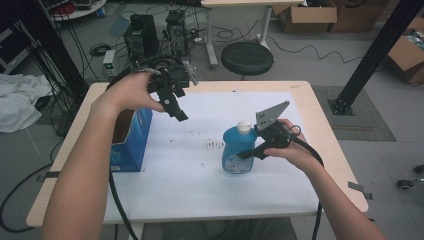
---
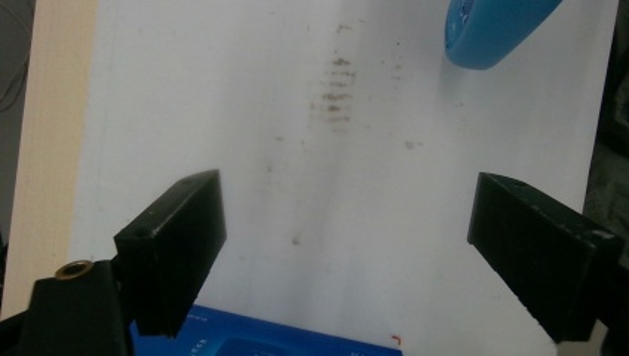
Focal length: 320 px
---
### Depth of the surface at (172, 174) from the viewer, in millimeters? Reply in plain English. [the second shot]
It's roughly 332 mm from the lens.

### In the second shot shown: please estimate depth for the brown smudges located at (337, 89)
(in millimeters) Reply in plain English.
312 mm from the camera.

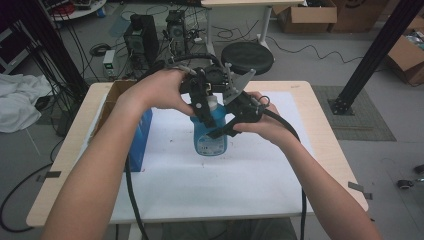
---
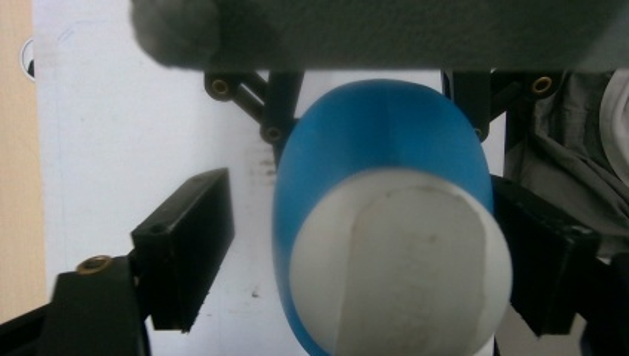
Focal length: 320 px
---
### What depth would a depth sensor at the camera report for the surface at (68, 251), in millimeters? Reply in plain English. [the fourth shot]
Looks like 365 mm.

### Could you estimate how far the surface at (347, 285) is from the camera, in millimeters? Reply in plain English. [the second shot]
I'd estimate 313 mm.

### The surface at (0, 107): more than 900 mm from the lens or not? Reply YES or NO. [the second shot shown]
NO

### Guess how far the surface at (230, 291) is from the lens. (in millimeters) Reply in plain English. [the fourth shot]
The camera is 354 mm from the surface at (230, 291).

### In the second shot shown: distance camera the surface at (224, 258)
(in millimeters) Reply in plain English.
I'd say 326 mm.

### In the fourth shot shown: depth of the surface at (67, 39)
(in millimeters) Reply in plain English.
The camera is 345 mm from the surface at (67, 39).

